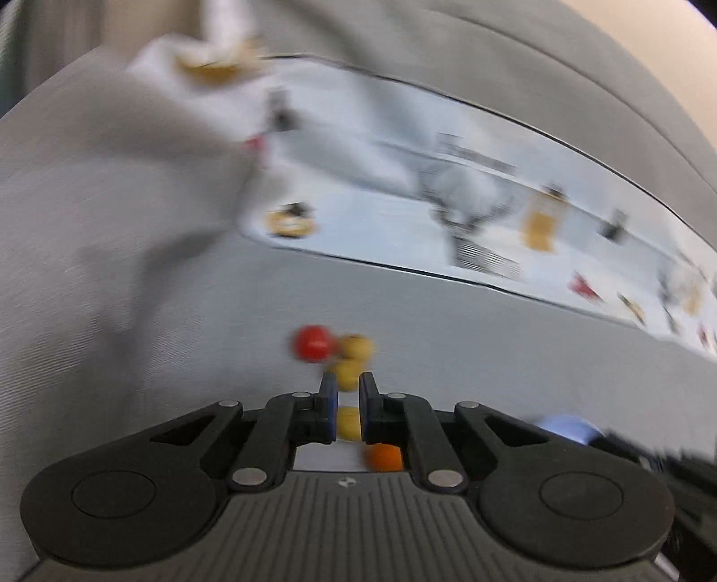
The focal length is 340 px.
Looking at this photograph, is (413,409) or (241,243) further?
(241,243)

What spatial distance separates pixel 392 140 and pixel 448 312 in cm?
23.9

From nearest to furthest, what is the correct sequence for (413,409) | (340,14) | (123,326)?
(413,409)
(123,326)
(340,14)

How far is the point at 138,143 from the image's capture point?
15.6 cm

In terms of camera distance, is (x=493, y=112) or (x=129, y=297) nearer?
(x=129, y=297)

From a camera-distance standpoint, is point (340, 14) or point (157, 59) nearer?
point (157, 59)

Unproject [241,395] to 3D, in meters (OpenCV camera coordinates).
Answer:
(-0.084, 0.075, 0.242)

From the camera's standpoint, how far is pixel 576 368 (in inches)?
13.73

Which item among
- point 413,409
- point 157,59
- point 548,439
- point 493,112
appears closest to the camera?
point 548,439

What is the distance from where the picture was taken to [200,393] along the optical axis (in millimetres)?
230

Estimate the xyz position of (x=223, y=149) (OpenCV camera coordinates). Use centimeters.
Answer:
(-9.0, -10.7, 21.0)

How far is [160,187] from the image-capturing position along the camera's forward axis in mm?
183

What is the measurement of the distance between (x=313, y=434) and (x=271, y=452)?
0.032m

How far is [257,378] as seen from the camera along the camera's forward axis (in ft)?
0.836

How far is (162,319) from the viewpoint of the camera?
231 millimetres

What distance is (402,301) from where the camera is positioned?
1.162 feet

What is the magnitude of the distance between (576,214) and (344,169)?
1.327 feet

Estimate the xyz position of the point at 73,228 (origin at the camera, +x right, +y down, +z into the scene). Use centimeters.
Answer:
(-14.0, -3.5, 12.2)

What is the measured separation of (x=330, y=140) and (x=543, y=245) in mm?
385

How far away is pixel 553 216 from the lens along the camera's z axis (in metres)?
0.473

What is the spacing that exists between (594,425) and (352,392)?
0.300 meters

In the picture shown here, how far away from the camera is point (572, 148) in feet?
1.320

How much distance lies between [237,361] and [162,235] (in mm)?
123
